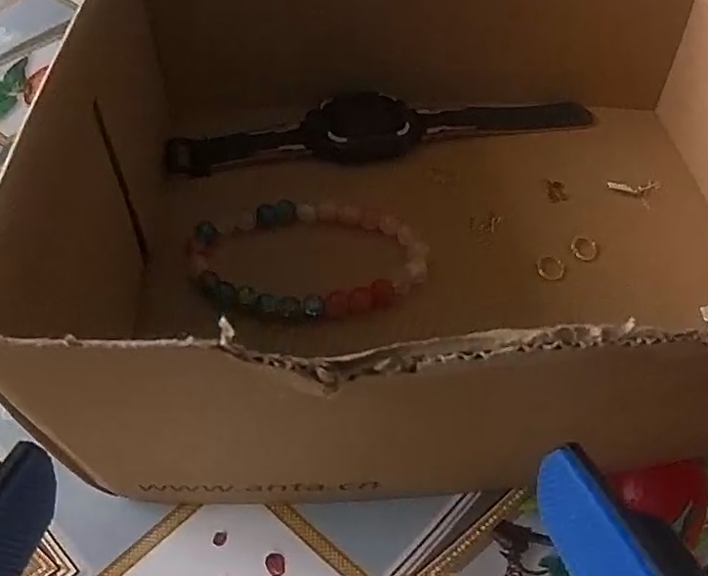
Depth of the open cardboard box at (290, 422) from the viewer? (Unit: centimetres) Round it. 13 centimetres
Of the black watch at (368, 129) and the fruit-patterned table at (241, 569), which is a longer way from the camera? the black watch
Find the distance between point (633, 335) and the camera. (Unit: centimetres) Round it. 11 centimetres
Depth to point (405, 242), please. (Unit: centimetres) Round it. 25 centimetres
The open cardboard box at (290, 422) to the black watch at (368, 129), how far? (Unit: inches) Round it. 7 inches
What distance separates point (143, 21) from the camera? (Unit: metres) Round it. 0.25 metres
